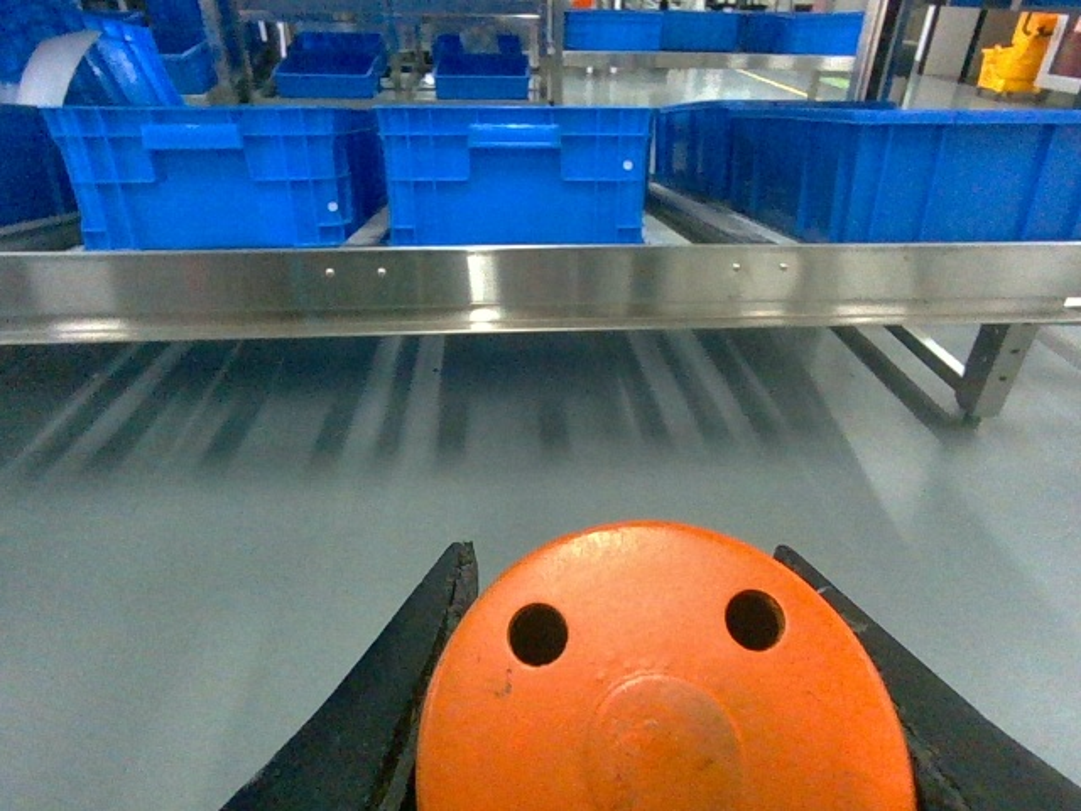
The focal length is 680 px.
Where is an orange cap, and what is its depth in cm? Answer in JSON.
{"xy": [647, 666], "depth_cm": 6.5}
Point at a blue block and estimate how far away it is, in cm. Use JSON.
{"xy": [828, 176], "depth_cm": 86.9}
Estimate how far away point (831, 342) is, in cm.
139.3
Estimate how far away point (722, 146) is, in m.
1.23
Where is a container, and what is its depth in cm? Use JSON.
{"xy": [478, 176], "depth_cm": 78.5}
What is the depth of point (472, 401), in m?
1.19
